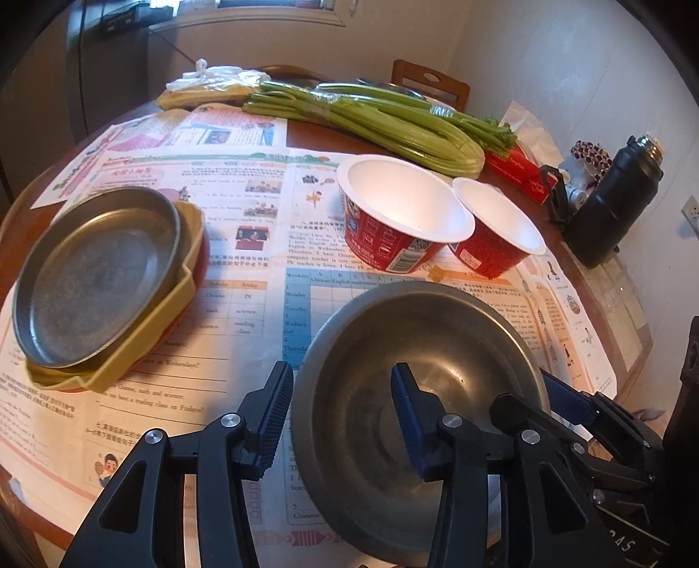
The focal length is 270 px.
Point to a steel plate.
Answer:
(91, 279)

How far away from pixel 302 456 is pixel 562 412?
0.155 m

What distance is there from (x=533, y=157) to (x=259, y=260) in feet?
1.723

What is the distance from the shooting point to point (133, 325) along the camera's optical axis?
0.306 ft

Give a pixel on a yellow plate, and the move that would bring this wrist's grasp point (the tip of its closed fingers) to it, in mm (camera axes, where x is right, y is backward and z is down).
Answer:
(144, 331), offset (-82, 42, -22)

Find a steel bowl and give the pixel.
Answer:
(364, 371)

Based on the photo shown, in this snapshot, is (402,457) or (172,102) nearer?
(402,457)

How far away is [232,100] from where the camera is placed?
35.2 centimetres

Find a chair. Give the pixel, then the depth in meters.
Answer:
[428,83], 0.911 meters

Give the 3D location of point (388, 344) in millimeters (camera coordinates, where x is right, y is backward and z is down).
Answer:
(24, -147, 25)

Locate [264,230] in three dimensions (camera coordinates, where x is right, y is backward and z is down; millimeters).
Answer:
(-63, -201, -55)

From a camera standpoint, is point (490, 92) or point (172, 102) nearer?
point (172, 102)

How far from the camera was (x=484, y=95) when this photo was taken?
0.858 meters

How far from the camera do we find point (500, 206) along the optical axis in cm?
24.4

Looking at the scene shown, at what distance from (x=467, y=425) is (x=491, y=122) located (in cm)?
46.7

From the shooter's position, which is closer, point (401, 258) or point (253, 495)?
point (253, 495)

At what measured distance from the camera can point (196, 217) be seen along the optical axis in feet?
0.466

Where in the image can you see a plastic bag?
(210, 78)

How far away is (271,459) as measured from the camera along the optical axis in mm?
75

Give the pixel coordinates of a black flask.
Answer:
(615, 206)

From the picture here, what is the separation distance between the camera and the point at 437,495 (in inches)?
4.32

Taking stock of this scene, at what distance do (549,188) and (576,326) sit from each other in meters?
0.244

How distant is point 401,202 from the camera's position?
229mm
